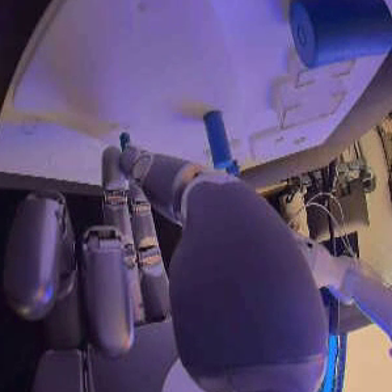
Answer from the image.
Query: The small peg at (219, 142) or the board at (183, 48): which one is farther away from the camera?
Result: the small peg
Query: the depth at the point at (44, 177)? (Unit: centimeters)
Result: 15.7 cm
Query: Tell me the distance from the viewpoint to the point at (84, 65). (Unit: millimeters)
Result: 74 mm
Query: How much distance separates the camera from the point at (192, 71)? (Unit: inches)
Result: 4.3 in
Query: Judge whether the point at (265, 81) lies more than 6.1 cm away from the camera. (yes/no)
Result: yes
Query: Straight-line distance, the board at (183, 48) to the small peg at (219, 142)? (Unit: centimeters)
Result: 6.3 cm
